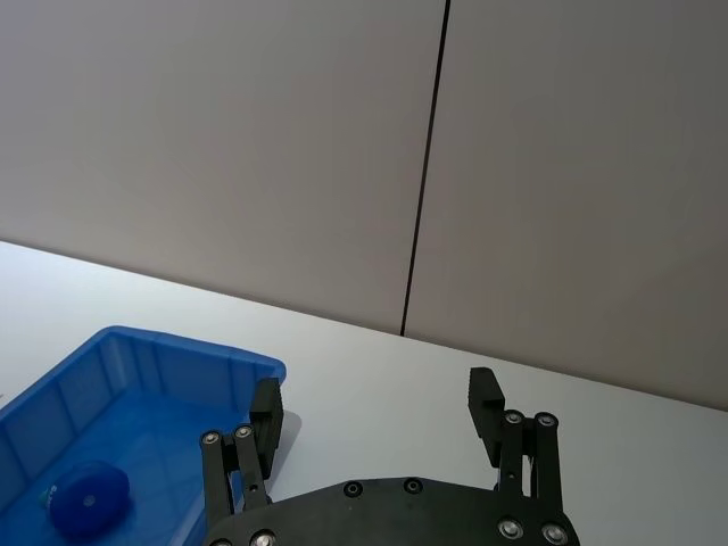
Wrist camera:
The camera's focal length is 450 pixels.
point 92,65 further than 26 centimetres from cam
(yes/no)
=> Yes.
